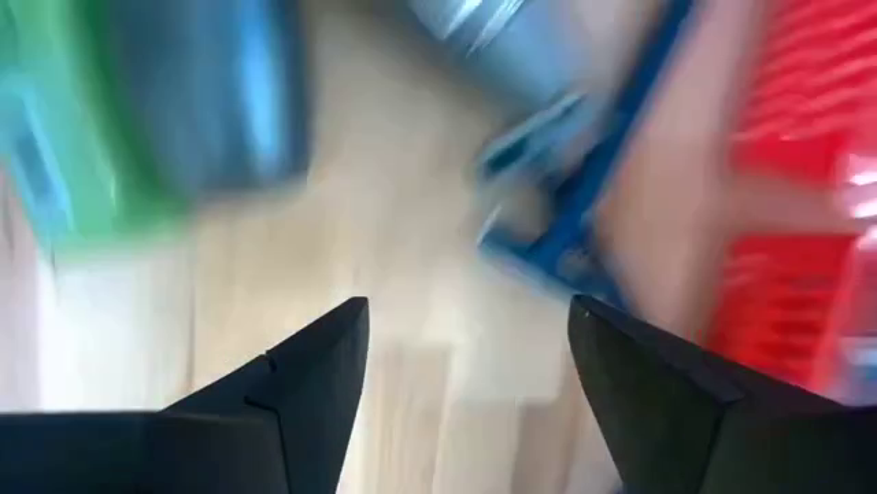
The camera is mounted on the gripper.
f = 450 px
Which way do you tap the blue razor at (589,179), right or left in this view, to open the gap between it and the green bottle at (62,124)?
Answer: Right.
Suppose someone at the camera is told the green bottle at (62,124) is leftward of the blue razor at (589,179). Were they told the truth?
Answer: Yes.
